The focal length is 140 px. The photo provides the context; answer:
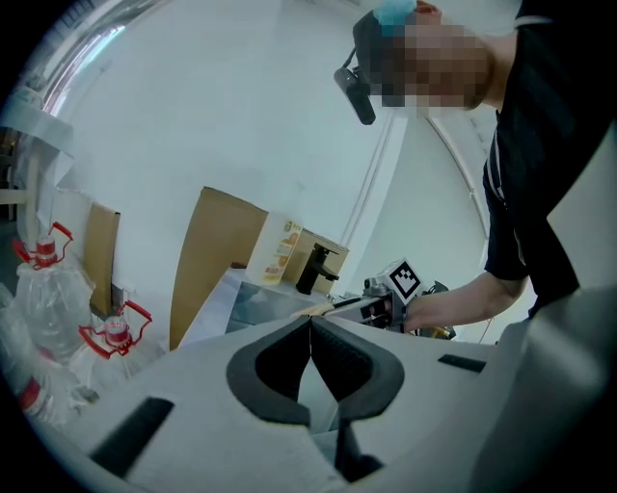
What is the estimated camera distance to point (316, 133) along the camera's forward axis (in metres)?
0.516

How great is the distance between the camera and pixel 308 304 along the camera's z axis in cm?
43.2

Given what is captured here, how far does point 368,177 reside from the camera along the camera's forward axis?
623 millimetres

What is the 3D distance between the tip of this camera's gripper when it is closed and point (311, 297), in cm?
38.2

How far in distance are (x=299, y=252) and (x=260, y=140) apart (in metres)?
0.452

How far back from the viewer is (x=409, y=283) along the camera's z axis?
0.736 ft

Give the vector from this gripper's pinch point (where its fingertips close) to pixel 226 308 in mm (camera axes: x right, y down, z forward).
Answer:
(-159, 63, 122)

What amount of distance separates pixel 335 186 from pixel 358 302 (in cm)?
48.9

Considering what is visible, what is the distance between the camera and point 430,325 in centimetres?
22.1

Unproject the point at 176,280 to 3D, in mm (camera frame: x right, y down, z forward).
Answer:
(-497, 135, 428)

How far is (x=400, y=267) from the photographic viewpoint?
23.7cm

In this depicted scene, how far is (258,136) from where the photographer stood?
0.452 m

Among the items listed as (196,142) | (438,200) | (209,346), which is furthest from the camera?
(438,200)

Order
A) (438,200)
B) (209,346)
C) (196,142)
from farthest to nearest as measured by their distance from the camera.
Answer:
(438,200) > (196,142) > (209,346)

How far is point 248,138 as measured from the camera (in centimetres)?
44.2

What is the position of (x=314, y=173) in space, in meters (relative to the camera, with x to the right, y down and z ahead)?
(0.023, -0.284, 0.543)

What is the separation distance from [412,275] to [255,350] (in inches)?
10.83

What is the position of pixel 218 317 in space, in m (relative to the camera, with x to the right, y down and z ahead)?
(-0.148, 0.119, 0.201)

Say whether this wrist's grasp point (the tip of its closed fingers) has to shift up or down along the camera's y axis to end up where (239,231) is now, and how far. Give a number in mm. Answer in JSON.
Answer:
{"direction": "up", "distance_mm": 100}

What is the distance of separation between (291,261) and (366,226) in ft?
1.214

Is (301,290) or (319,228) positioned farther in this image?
(319,228)

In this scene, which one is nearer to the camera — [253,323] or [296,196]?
[253,323]

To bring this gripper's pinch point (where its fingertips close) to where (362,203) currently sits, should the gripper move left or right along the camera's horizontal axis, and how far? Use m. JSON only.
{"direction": "right", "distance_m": 0.238}

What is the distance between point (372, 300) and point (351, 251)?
1.353ft

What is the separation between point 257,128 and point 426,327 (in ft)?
2.567

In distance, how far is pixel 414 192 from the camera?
1.033 m

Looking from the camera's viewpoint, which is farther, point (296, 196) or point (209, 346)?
point (296, 196)
